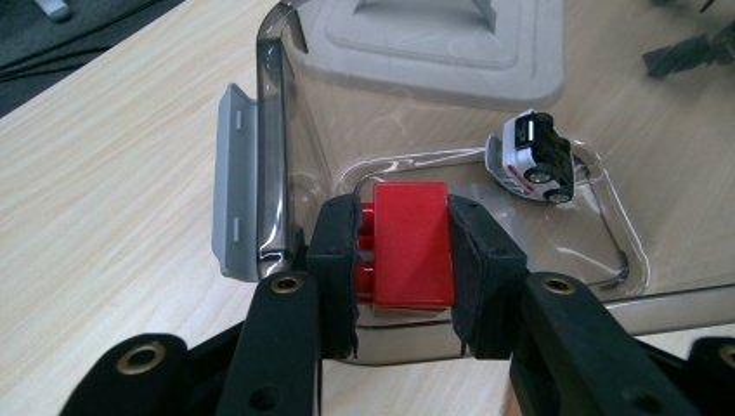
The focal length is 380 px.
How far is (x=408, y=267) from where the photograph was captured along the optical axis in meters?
0.097

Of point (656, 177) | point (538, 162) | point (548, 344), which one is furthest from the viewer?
point (656, 177)

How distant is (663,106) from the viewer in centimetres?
29.9

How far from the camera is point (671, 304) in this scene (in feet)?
0.334

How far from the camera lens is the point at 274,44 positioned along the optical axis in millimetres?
156

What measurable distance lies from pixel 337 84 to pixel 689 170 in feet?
0.903

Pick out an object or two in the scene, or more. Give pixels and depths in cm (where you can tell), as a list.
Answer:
- white lid [434,44]: 32.1 cm
- grey latch [236,177]: 15.3 cm
- small white toy car [533,156]: 21.5 cm
- red block [413,241]: 10.2 cm
- worktop [104,174]: 28.2 cm
- bin [295,111]

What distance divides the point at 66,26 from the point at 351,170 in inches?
60.39

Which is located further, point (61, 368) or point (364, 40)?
point (364, 40)

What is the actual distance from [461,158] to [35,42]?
5.250ft

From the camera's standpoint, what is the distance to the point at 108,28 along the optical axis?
1.266 metres

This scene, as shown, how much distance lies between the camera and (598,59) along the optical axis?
32.2 centimetres

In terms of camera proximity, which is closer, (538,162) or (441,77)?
(538,162)

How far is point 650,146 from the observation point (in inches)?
11.17

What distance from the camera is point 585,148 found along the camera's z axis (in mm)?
280

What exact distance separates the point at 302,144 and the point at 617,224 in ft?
0.732

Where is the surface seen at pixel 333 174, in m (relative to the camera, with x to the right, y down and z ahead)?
(-0.025, -0.025, 0.277)

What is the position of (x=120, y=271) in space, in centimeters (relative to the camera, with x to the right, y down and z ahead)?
(-16.4, 4.2, 24.9)
